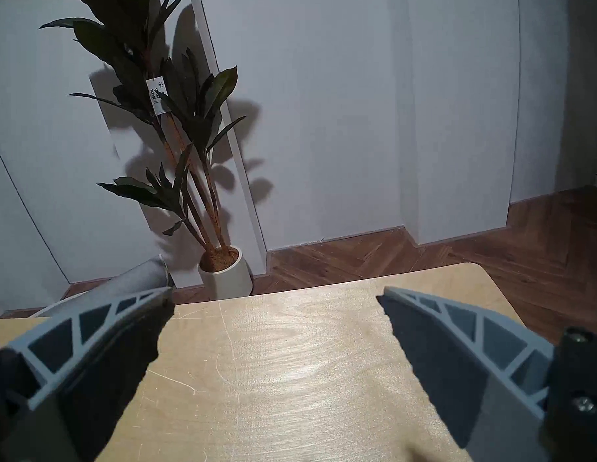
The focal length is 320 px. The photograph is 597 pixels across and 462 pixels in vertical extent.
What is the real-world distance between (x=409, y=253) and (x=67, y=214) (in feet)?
6.088

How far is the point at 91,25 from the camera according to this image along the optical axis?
32.47 inches

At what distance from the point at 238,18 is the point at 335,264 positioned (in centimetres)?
123.4

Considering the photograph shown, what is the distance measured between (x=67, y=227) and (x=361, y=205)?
1670 mm

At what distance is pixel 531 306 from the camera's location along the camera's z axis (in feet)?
3.932

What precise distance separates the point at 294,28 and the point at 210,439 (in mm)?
1450

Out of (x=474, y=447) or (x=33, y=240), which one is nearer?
(x=474, y=447)

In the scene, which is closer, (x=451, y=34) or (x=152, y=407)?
(x=152, y=407)

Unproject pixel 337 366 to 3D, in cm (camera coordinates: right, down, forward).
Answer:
(4.2, 14.4, 34.1)

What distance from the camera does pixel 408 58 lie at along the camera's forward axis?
1230mm

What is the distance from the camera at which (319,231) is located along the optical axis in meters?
1.821

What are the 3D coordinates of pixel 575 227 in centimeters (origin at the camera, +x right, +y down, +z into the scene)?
(143.0, 0.4, 150.5)

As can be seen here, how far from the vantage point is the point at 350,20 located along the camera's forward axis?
126.5 cm

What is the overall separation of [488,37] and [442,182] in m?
0.651

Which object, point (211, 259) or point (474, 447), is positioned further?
point (211, 259)

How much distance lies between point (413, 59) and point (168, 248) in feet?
4.601

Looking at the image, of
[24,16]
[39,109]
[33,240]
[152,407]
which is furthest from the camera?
[33,240]

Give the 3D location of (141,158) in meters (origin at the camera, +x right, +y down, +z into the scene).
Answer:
(-0.683, -0.309, 1.324)

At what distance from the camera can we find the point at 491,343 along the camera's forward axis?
0.076m

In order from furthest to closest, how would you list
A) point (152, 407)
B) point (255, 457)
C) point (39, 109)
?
point (39, 109) → point (152, 407) → point (255, 457)

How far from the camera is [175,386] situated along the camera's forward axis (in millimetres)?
348

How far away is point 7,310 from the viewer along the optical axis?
5.805 ft

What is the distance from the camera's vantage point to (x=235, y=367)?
36.0cm
